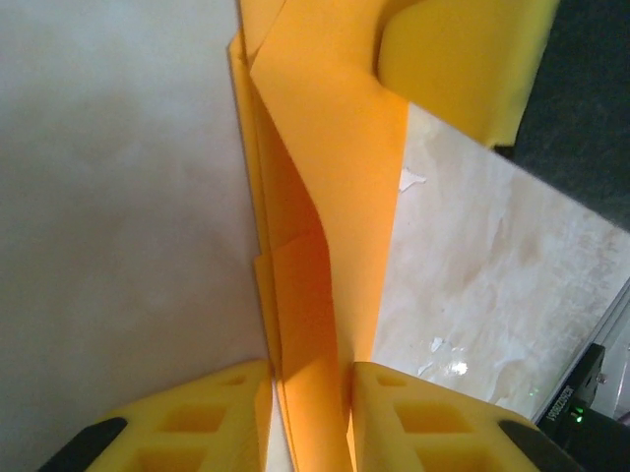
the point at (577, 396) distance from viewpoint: 32.5 cm
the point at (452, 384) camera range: 16.9 cm
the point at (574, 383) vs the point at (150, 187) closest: the point at (150, 187)
